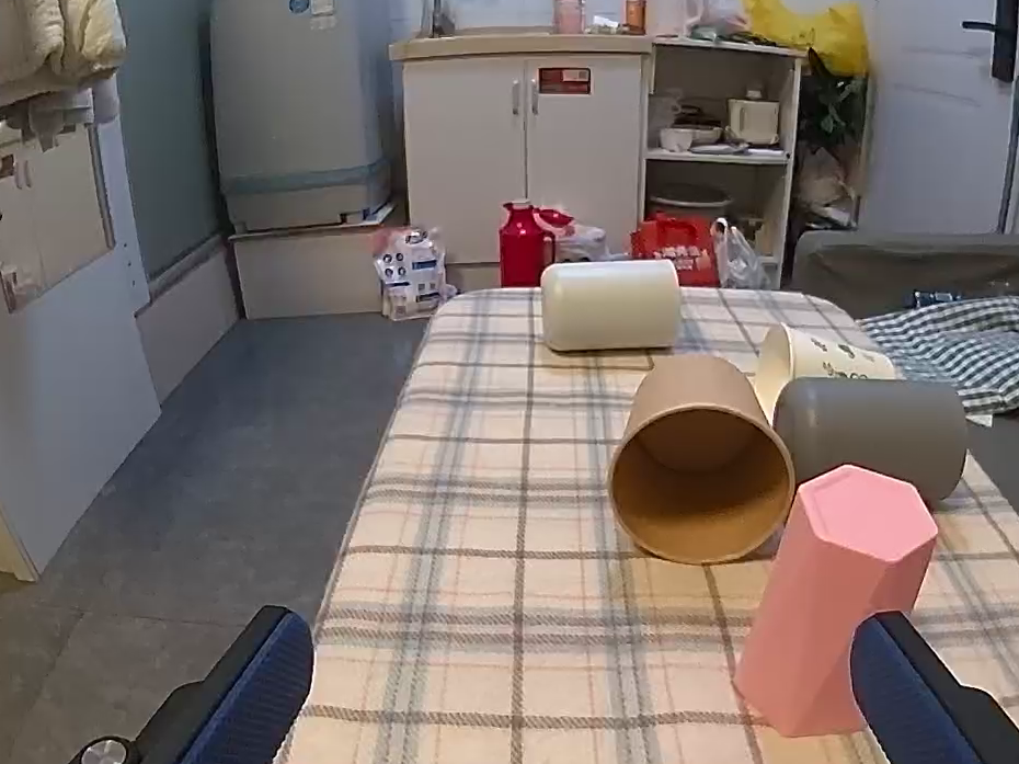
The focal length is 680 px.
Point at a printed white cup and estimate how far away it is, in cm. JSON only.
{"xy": [819, 361], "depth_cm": 40.2}
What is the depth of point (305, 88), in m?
1.617
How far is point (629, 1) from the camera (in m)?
1.858
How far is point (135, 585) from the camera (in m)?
0.954
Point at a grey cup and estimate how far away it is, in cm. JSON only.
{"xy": [873, 432], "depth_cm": 33.8}
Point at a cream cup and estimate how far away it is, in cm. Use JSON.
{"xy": [610, 306], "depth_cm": 50.7}
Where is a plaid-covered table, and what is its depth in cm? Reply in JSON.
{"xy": [550, 717], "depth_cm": 25.1}
